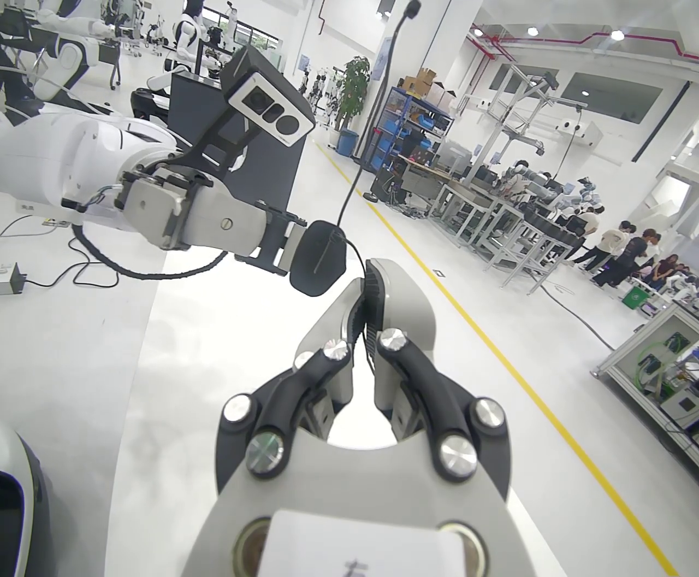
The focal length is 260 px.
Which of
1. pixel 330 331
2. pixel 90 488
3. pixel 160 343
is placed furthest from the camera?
pixel 90 488

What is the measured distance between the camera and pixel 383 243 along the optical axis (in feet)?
10.255

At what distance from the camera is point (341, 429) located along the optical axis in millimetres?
431

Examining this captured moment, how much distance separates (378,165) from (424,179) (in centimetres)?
101.0

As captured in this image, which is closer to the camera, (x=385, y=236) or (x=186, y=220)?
(x=186, y=220)

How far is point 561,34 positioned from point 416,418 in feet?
24.578

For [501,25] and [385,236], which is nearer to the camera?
[385,236]

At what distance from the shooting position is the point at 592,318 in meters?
3.677

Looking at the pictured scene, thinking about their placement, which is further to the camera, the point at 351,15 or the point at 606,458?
the point at 351,15

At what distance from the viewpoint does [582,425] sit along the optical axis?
5.766 feet

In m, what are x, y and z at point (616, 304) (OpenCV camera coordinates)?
(4.984, 0.579, 4.620)

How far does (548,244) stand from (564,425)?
2.413 m

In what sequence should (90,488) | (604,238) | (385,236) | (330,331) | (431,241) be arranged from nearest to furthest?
(330,331)
(90,488)
(385,236)
(431,241)
(604,238)

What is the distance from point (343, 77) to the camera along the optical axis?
16.755 feet

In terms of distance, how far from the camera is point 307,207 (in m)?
3.080

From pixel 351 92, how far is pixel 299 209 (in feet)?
11.915

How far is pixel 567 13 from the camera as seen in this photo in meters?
3.873

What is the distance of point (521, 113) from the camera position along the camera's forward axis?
497.9cm

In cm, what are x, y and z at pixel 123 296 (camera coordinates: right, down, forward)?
(-125.5, 12.5, 134.9)

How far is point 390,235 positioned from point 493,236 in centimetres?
208.4

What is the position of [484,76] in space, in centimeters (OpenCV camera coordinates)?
(312.4, -465.8, 589.4)

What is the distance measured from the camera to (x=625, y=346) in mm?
2226

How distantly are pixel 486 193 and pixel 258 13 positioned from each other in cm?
589.8
